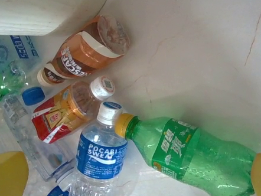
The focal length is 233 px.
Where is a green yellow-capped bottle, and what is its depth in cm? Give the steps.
Position in the image: (196, 157)
Edge pixels: (174, 179), (200, 128)
Size in pixels = sqrt((200 - 174)**2 + (179 - 128)**2) = 57 px
Real size ~ 5.8 cm
Distance = focal length * real size / size in pixels = 233 * 5.8 / 57 = 23.7 cm
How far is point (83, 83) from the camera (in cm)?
31.6
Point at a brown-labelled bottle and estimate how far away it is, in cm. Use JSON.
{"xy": [84, 54], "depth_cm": 27.7}
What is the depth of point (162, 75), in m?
0.295
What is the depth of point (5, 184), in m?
0.080
